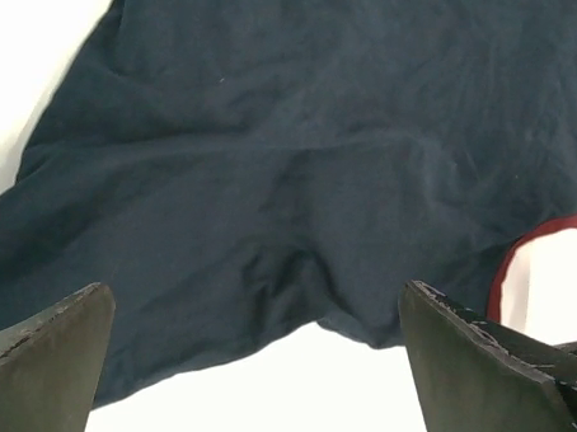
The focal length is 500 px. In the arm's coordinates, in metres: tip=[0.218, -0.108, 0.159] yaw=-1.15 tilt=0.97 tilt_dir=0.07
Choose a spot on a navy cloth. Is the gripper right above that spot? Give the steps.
Navy cloth: pixel (304, 120)
Going straight down, the gripper lands at: (144, 268)
Offset right in the image: about 0.105 m
Offset up in the image: about 0.093 m
Image right, in the arm's axes = (cos(yaw), sin(yaw)) = (cos(-1.15), sin(-1.15)) = (0.408, -0.913)
Image up, in the arm's axes = (-sin(yaw), cos(yaw)) = (0.913, 0.408)
Move = offset right * image right + offset up * image up = 0.105 * (0.408, -0.913) + 0.093 * (0.913, 0.408) = (0.128, -0.058) m
Target = tip + move = (0.218, -0.108) + (0.128, -0.058) = (0.346, -0.166) m
Length of the move = sqrt(0.128^2 + (-0.058)^2) = 0.141 m
Lined up (within 0.02 m)? 0.141 >= 0.02, so no
